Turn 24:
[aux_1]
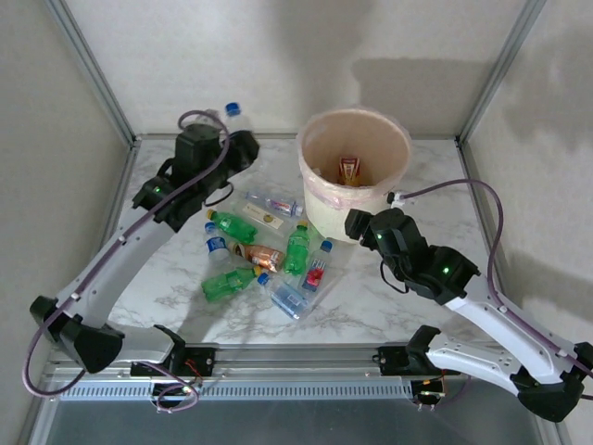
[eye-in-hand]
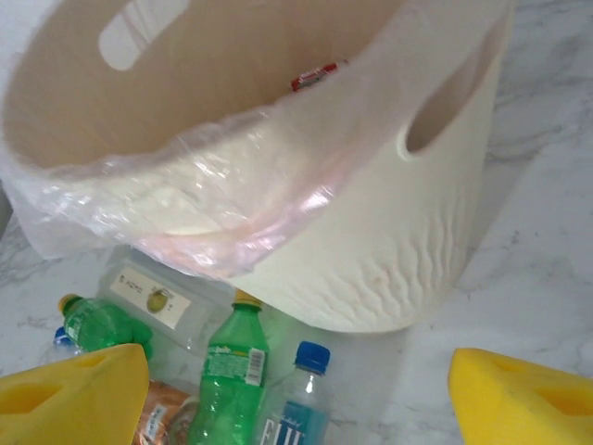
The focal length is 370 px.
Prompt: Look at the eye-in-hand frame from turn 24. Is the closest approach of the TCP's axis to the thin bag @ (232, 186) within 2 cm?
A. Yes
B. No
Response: B. No

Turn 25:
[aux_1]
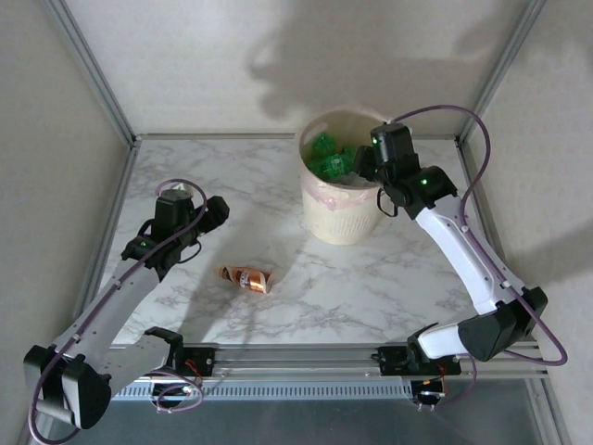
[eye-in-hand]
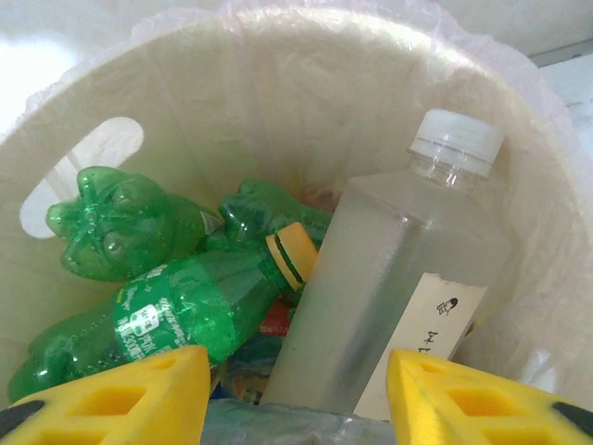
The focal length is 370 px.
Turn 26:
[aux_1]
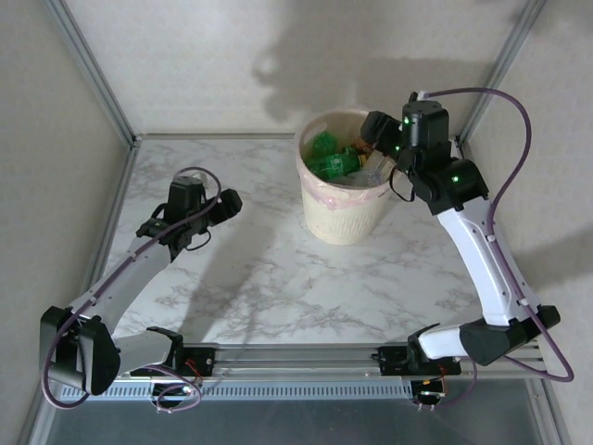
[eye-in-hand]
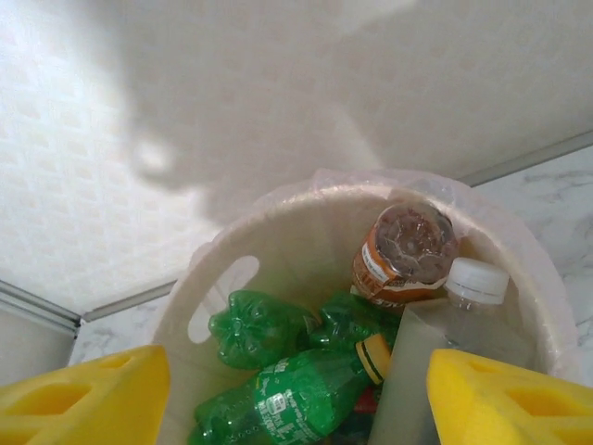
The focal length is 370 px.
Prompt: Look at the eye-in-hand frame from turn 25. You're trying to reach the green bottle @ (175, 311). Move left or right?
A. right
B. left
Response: B. left

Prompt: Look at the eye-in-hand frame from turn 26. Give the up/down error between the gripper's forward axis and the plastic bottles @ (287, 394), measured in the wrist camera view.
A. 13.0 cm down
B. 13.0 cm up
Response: A. 13.0 cm down

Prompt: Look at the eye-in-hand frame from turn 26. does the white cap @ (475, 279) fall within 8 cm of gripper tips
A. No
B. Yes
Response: A. No

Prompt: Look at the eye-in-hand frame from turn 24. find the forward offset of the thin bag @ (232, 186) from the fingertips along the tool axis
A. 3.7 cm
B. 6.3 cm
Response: A. 3.7 cm

